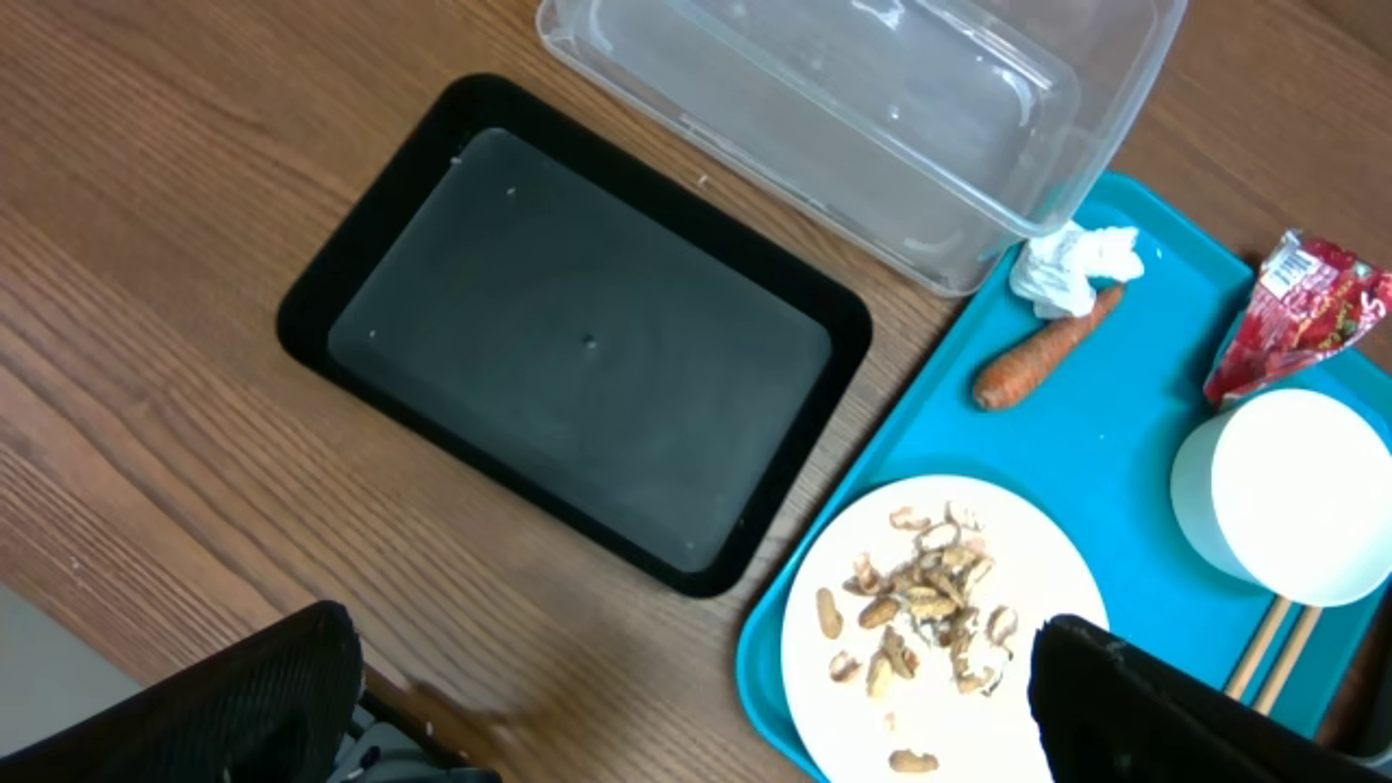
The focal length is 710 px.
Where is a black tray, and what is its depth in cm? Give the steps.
Location: (533, 301)
Opposite edges: (364, 197), (801, 462)
Size in the image = sqrt((801 - 364)**2 + (462 - 197)**2) = 511 px
Physical size ~ 27.6 cm
Distance from the camera = focal length * physical size / size in the image = 710 * 27.6 / 511 = 38.3 cm
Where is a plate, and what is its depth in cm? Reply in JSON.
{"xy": [973, 729], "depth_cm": 38.3}
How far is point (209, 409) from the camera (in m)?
0.368
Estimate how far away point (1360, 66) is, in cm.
50.6
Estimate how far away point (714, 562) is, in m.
0.388
